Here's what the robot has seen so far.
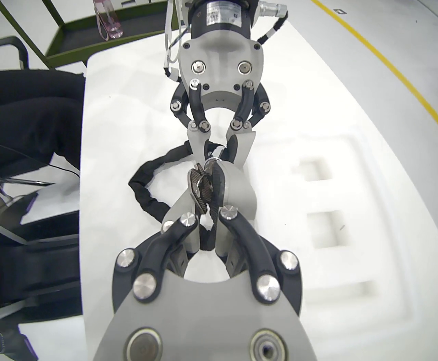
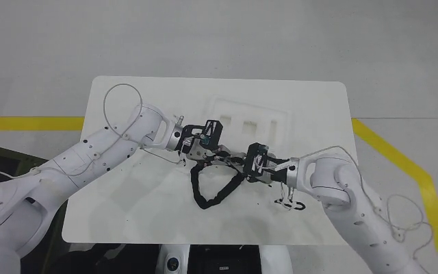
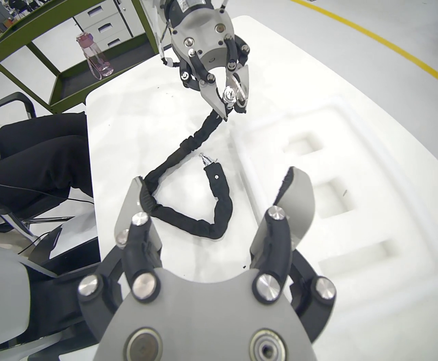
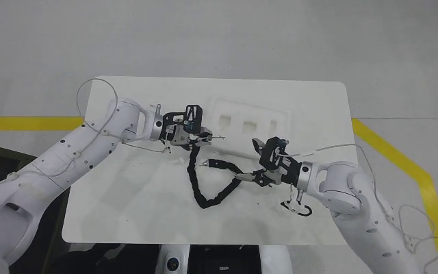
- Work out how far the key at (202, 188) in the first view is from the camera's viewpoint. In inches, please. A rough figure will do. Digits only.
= 4
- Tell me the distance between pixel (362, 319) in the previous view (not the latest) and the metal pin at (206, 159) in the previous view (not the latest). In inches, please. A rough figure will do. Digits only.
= 12
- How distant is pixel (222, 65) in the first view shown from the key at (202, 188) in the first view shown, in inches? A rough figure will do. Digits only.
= 4
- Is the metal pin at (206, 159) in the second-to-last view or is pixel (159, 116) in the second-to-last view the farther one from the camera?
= pixel (159, 116) in the second-to-last view
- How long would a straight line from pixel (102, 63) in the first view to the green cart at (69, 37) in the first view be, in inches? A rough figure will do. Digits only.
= 27
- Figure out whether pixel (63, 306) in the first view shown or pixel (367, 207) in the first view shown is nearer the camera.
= pixel (367, 207) in the first view shown
